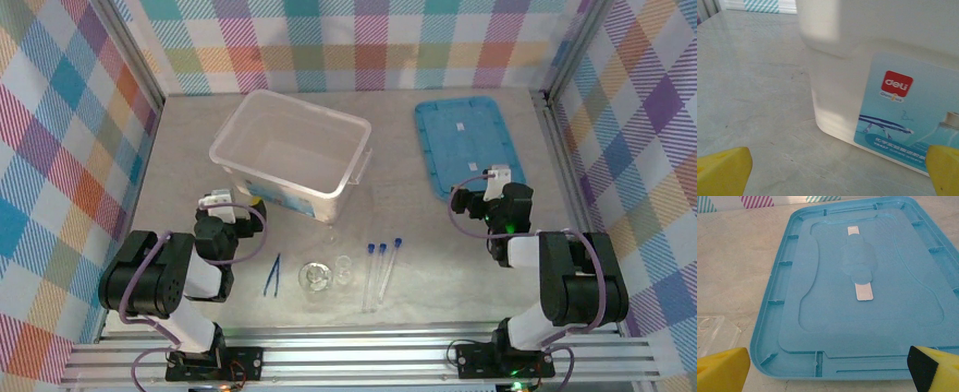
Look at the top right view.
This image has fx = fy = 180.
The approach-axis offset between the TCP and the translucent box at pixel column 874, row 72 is 3 cm.
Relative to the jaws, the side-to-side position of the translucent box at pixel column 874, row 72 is 2 cm to the right.
